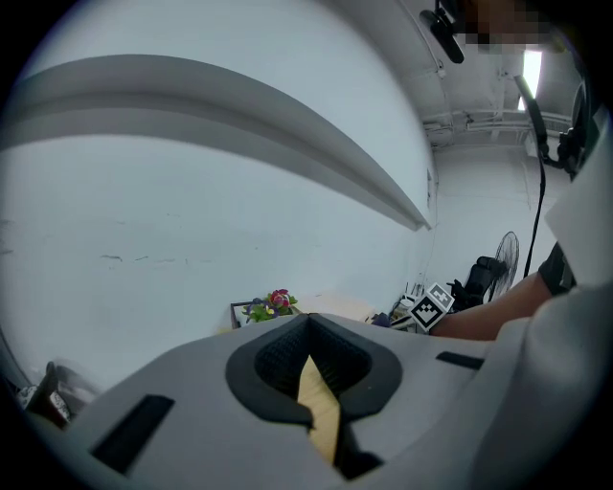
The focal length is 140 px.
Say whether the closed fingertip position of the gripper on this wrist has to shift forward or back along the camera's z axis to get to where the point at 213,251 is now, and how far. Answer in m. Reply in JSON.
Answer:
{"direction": "forward", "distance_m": 0.282}

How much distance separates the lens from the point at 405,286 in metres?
1.871

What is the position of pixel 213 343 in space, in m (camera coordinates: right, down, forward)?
(-0.053, 0.055, 0.063)

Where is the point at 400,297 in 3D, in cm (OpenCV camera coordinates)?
(133.2, 75.6, 181.1)

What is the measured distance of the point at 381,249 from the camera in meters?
1.093

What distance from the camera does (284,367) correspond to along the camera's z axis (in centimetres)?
7.4

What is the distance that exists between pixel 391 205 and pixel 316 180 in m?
0.849

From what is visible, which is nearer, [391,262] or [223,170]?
[223,170]

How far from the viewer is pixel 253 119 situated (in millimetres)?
381

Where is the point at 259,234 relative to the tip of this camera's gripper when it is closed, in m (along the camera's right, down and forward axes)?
(-0.175, -0.087, 0.367)

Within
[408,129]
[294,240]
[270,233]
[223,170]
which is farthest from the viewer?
[408,129]

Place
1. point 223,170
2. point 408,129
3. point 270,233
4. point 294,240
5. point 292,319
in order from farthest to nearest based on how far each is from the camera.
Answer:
point 408,129 → point 294,240 → point 270,233 → point 223,170 → point 292,319

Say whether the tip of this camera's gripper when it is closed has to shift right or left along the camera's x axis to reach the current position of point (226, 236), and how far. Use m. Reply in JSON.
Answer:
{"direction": "left", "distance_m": 0.260}

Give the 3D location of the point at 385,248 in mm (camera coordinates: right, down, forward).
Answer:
(653, 30, 1139)

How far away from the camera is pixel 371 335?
0.073 m

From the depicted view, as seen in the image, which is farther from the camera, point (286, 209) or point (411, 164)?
point (411, 164)

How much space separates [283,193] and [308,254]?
273 millimetres

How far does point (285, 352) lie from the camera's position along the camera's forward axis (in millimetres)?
77

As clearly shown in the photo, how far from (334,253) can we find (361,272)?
1.109 feet

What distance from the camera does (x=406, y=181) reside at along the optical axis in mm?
889

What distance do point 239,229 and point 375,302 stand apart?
1.289 meters

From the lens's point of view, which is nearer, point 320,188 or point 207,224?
point 207,224

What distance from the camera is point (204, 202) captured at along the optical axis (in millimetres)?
356

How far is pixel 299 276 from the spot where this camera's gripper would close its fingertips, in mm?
510

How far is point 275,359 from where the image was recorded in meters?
0.069

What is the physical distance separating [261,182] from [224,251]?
25.4 centimetres

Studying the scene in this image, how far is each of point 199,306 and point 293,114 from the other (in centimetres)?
68.1
